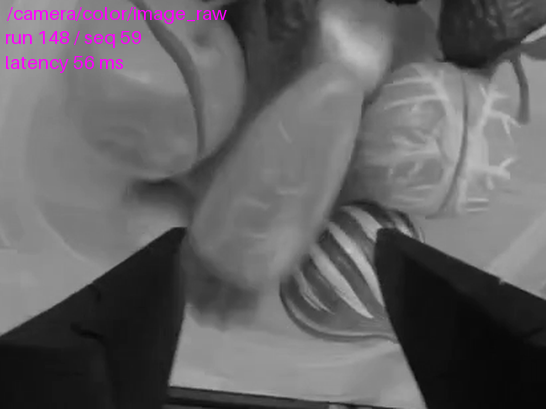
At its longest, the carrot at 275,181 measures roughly 0.071 m.
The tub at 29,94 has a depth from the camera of 0.149 m.
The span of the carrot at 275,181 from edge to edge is 0.033 m.
